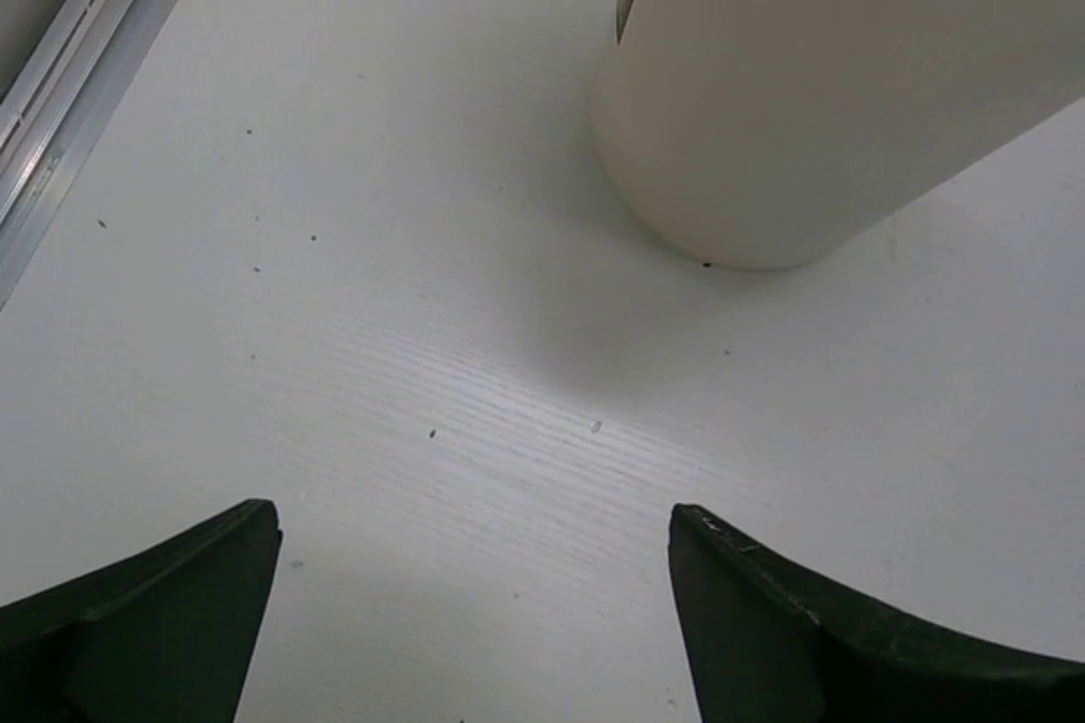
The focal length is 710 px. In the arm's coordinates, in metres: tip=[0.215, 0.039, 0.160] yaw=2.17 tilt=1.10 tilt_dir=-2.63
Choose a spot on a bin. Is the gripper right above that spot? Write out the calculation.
Bin: pixel (797, 127)
Spot straight below the gripper: (419, 552)
Gap right in the image ≈ 0.116 m
Gap up in the image ≈ 0.138 m
Image right, in the arm's axes = (cos(yaw), sin(yaw)) = (cos(2.17), sin(2.17)) = (-0.564, 0.826)
Image up, in the arm's axes = (-sin(yaw), cos(yaw)) = (-0.826, -0.564)
Move = gap right · image right + gap up · image up = 0.116 · (-0.564, 0.826) + 0.138 · (-0.826, -0.564) = (-0.179, 0.018) m
Target = tip + move = (0.215, 0.039) + (-0.179, 0.018) = (0.036, 0.057) m
Length of the move = √((-0.179)² + 0.018²) = 0.180 m
Lined up (within 0.02 m)? 0.180 ≥ 0.02, so no
